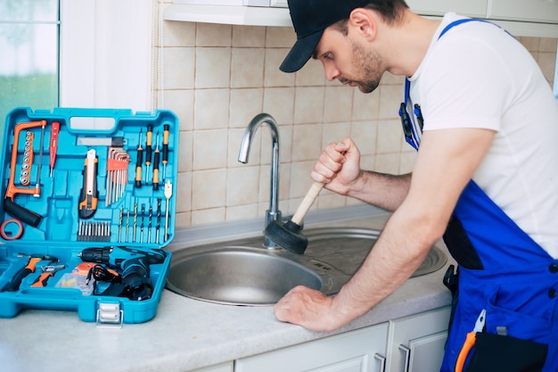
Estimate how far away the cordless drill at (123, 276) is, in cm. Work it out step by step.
Opposite edges: (80, 254), (164, 261)
Physical span across the view ≈ 19.4 cm
Span in pixels = √((164 − 80)² + (261 − 254)²) = 84 px
Focal length ≈ 720 px
Depth = focal length × physical span ÷ span in pixels = 720 × 19.4 ÷ 84 = 166.3 cm
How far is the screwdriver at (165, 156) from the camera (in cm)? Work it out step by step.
Opposite edges: (167, 124), (164, 180)
Physical span across the view ≈ 14.4 cm
Span in pixels = √((167 − 164)² + (180 − 124)²) = 56 px
Depth = focal length × physical span ÷ span in pixels = 720 × 14.4 ÷ 56 = 185.1 cm
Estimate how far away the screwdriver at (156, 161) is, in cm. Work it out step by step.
Opposite edges: (157, 132), (156, 190)
Physical span across the view ≈ 14.7 cm
Span in pixels = √((157 − 156)² + (190 − 132)²) = 58 px
Depth = focal length × physical span ÷ span in pixels = 720 × 14.7 ÷ 58 = 182.5 cm
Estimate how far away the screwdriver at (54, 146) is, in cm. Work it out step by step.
Opposite edges: (56, 121), (49, 176)
Physical span across the view ≈ 13.9 cm
Span in pixels = √((56 − 49)² + (176 − 121)²) = 55 px
Depth = focal length × physical span ÷ span in pixels = 720 × 13.9 ÷ 55 = 182.0 cm
